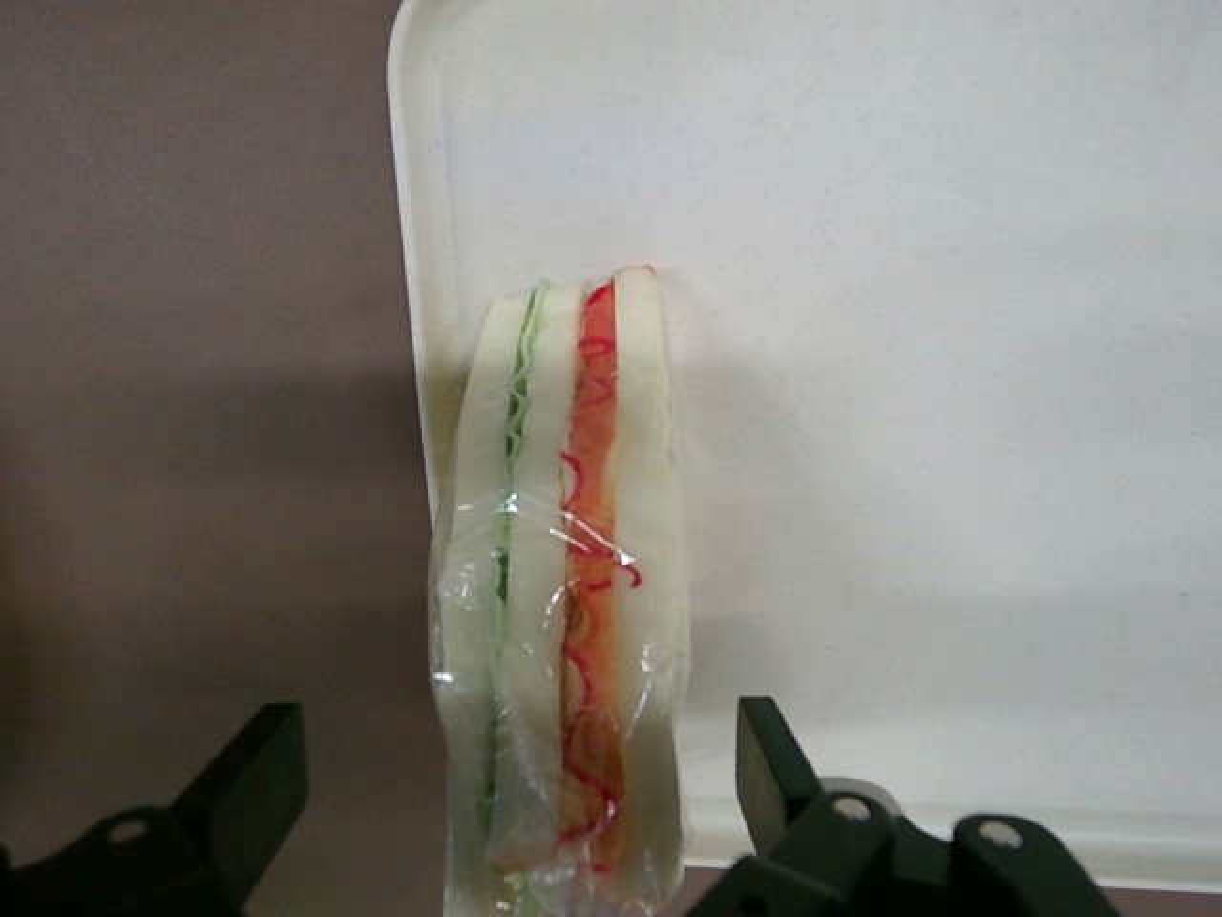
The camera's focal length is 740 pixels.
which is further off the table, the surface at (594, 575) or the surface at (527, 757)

The surface at (527, 757).

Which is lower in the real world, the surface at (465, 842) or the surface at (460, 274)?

The surface at (460, 274).

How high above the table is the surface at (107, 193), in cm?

0.0 cm.

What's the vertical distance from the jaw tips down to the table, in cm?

7.0 cm.

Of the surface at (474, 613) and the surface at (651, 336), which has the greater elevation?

The surface at (474, 613).

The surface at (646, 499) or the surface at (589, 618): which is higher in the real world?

The surface at (589, 618).

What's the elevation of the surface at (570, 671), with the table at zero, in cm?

8.2 cm.

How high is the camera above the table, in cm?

21.0 cm.

